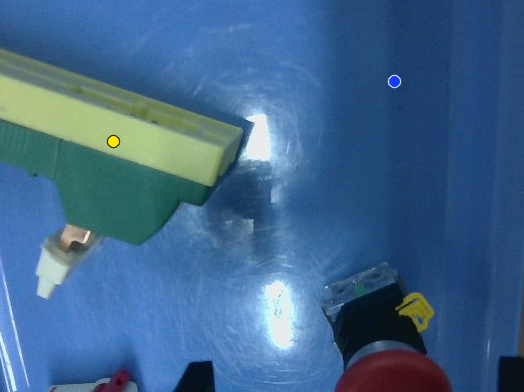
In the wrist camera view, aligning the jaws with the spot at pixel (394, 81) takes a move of 18 millimeters right and 102 millimeters up.
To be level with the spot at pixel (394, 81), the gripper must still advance 28 millimeters.
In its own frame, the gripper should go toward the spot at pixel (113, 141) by 73 millimeters left and 78 millimeters up.
